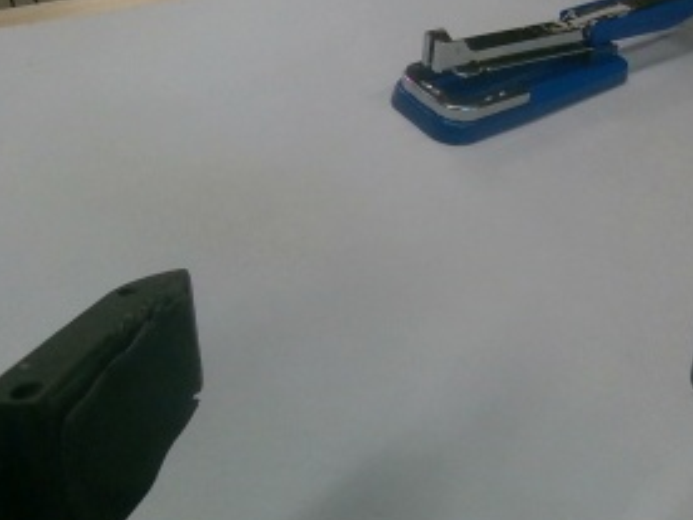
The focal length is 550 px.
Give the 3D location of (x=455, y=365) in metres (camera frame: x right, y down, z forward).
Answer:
(0.035, 0.033, 0.169)

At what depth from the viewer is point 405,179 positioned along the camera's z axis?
9.27 inches

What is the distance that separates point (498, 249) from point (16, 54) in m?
0.29

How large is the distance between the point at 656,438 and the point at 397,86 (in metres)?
0.20

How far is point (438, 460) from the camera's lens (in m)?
0.15

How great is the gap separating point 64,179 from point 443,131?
0.17 metres

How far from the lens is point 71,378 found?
2.50 inches

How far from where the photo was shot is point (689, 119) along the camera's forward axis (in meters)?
0.27

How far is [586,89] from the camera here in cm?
27.8

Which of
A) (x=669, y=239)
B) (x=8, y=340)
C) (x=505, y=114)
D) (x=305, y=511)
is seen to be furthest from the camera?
(x=505, y=114)

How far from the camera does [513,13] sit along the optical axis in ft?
1.19

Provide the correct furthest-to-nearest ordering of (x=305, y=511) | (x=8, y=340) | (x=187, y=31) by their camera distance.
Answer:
(x=187, y=31), (x=8, y=340), (x=305, y=511)

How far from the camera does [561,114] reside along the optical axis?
272mm

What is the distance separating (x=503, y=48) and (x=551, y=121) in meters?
0.04

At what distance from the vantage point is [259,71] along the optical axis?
307 mm

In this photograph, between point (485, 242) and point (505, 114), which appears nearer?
point (485, 242)

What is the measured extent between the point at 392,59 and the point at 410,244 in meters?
0.16

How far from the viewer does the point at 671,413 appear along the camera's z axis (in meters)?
0.15

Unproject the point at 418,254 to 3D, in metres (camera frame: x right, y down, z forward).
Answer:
(0.027, -0.002, 0.203)

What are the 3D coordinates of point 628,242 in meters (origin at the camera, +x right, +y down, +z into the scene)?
(0.111, -0.007, 0.205)

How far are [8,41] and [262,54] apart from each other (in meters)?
0.15

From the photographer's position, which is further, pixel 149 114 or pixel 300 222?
pixel 149 114

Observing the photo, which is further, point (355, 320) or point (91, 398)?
point (355, 320)
